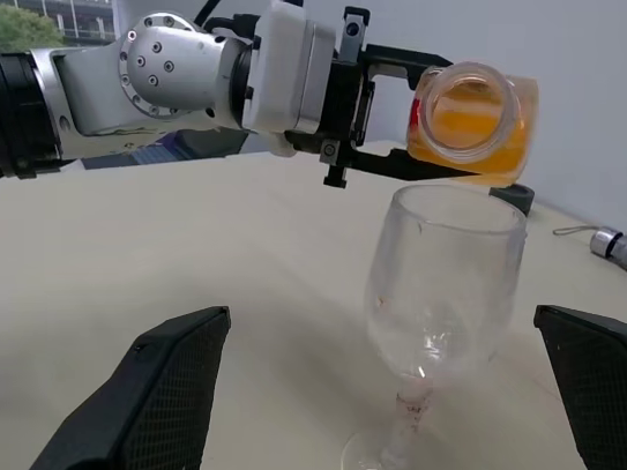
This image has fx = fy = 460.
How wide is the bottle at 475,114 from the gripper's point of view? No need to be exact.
2 inches.

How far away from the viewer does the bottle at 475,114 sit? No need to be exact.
8 inches.

